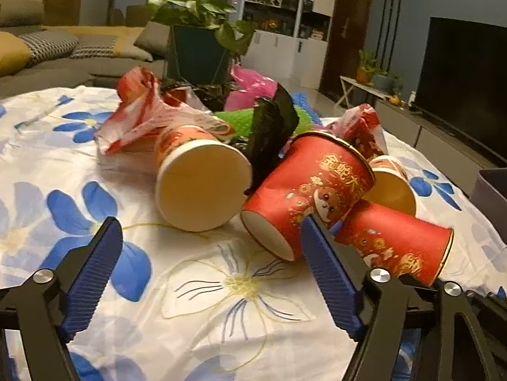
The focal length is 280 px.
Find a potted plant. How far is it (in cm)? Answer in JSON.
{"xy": [201, 40], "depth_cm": 66.8}
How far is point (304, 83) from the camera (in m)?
4.497
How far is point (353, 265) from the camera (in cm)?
8.0
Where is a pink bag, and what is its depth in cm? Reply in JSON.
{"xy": [252, 86], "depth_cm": 38.9}
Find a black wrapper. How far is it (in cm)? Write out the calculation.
Location: (270, 127)
Opposite edges: (248, 135), (285, 145)
Size in the image = √((285 - 248)² + (145 - 135)²) = 38 px
Physical size ≈ 3.3 cm
Distance = focal length × physical size / size in the image = 280 × 3.3 / 38 = 24.3 cm
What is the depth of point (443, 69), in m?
1.589
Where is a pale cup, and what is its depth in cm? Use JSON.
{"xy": [201, 183], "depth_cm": 20.2}
